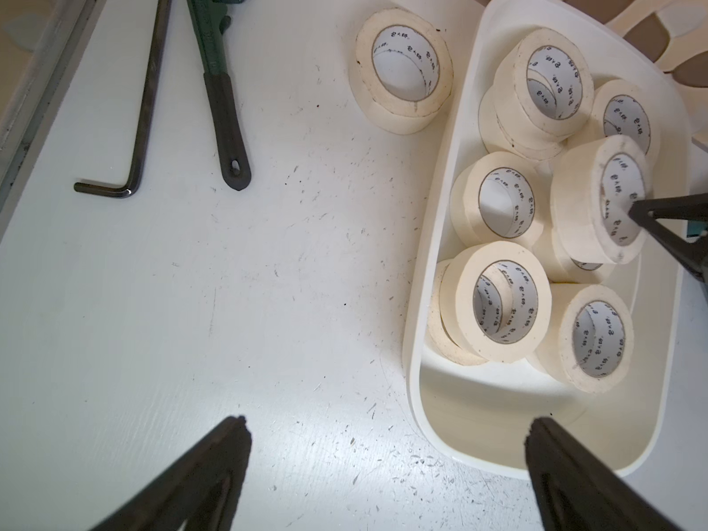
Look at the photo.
The camera's distance to the green pipe wrench seen at [218, 83] comes out to 0.289 m.
I need to move sideways to line up with the green pipe wrench seen at [218, 83], and the move is 0.167 m to the left.
The arm's lateral step to align the jaws with the cream masking-tape roll seen at [401, 67] is 0.015 m to the right.
To line up on the green pipe wrench seen at [218, 83], the camera view shows the gripper should go up.
The gripper's vertical error to the cream masking-tape roll seen at [401, 67], expressed in its own frame, is 0.125 m up.
